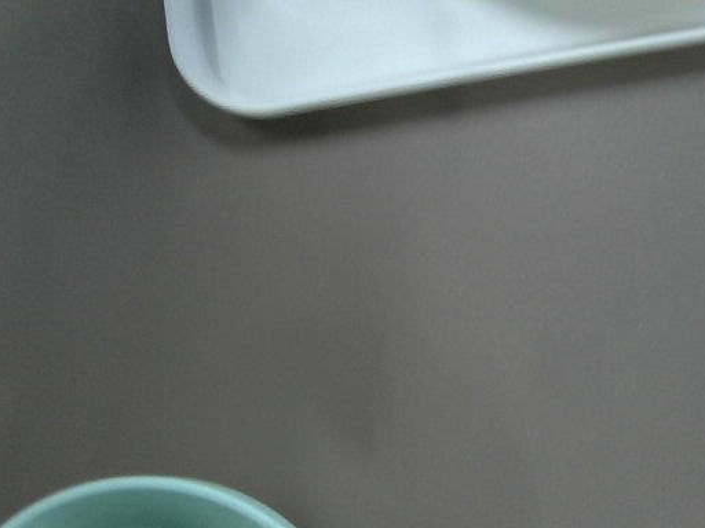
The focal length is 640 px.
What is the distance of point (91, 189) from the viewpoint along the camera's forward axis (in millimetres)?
238

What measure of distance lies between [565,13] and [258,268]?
14.6 centimetres

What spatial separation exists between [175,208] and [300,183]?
0.155ft

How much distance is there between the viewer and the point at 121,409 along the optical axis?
8.91 inches

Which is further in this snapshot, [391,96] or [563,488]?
[391,96]

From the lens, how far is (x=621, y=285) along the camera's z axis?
223mm

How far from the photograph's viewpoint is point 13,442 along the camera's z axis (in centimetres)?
22.7

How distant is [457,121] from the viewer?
0.23 metres

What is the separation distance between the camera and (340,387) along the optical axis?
0.22 metres

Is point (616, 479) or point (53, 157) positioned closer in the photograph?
point (616, 479)

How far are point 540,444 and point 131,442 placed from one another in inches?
5.63

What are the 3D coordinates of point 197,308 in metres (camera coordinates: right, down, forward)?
(-0.056, 0.016, 0.230)

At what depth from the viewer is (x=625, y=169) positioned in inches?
8.99

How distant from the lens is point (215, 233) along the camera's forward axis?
0.765 feet

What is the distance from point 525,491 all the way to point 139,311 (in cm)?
15.0

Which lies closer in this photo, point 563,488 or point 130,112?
point 563,488

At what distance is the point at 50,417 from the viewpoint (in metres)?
0.23

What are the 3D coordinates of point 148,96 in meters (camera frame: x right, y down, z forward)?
(-0.077, -0.063, 0.241)

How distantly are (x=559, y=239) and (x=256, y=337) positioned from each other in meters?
0.11

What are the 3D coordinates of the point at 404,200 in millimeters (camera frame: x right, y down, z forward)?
(19, -23, 231)

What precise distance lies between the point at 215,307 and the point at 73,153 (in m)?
0.08
